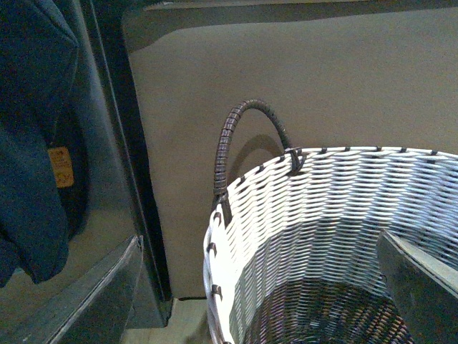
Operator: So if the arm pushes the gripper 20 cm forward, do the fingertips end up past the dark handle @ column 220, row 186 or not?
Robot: Yes
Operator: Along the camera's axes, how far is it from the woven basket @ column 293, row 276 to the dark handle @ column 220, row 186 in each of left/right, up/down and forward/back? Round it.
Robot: Left: 12 cm, up: 16 cm and back: 23 cm
